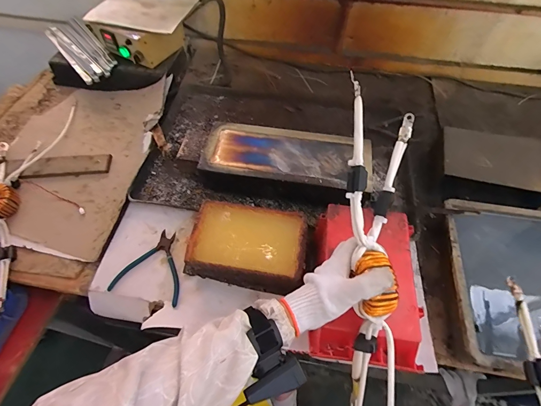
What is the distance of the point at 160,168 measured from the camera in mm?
728

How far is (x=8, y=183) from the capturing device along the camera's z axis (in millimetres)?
697

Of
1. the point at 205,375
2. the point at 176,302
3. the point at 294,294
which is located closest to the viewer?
the point at 205,375

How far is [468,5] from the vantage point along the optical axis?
31.57 inches

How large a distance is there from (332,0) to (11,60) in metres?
1.22

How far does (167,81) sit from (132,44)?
0.470ft

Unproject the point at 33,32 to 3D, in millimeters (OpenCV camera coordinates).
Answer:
(-878, -634, 1159)

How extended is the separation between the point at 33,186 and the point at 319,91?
2.563 feet

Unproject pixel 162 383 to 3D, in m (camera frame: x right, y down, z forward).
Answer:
(-0.099, 0.165, 0.285)

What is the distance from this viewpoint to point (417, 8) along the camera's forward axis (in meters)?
0.84

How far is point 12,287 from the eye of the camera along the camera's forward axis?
0.61 meters

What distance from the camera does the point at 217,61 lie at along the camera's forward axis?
3.233 feet

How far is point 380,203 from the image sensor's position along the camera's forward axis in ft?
1.31

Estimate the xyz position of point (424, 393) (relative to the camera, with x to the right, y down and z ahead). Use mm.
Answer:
(583, 723, 1182)

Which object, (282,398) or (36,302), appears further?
(282,398)

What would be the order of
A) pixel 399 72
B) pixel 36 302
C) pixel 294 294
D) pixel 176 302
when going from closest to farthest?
1. pixel 294 294
2. pixel 176 302
3. pixel 36 302
4. pixel 399 72

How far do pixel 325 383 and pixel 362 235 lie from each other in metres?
1.11

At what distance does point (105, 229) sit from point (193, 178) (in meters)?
0.21

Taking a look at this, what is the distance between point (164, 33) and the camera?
0.82 meters

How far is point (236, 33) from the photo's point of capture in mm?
943

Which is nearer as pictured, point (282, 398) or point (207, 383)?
point (207, 383)

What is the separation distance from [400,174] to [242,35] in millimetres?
633

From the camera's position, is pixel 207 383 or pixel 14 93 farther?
pixel 14 93
